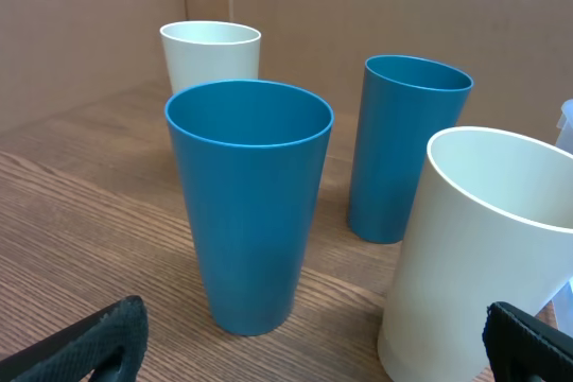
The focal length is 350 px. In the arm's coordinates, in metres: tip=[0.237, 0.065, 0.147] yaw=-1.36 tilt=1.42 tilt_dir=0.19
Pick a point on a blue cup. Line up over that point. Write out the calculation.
Blue cup: pixel (250, 125)
Spot straight below the gripper: below the picture
Gap right in the picture ≈ -0.046 m
Gap up in the picture ≈ 0.160 m
Picture right, in the arm's axes = (cos(yaw), sin(yaw)) = (cos(-1.36), sin(-1.36)) = (0.209, -0.978)
Picture up, in the arm's axes = (-sin(yaw), cos(yaw)) = (0.978, 0.209)
Move = gap right × picture right + gap up × picture up = -0.046 × (0.209, -0.978) + 0.160 × (0.978, 0.209) = (0.147, 0.078) m
Target = tip + move = (0.237, 0.065) + (0.147, 0.078) = (0.384, 0.143) m
Distance to move = √(0.147² + 0.078²) = 0.166 m
Lined up before the move (within 0.02 m)? 0.166 ≥ 0.02, so no
